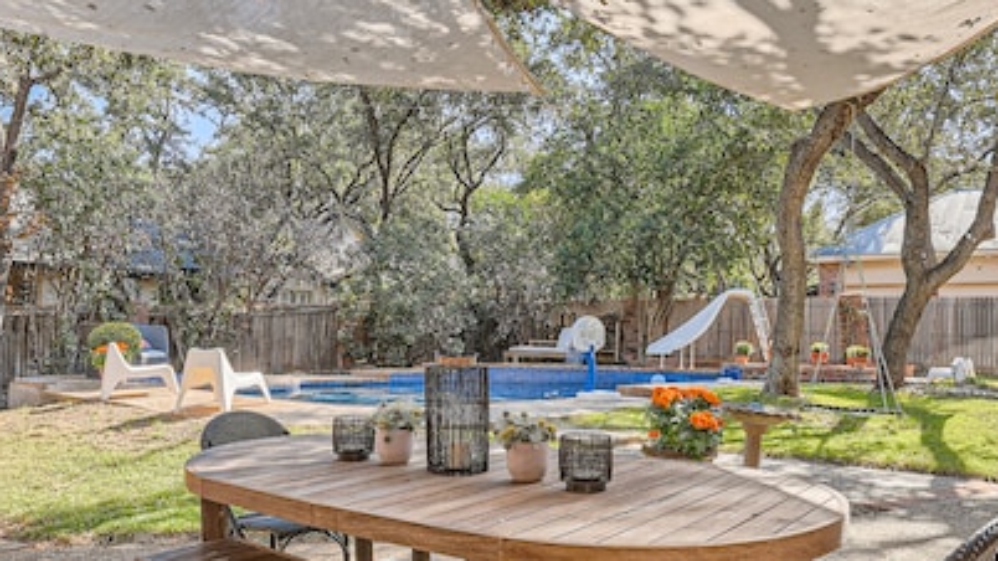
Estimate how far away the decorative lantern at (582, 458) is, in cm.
213.1
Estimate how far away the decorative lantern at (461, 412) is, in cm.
238.9
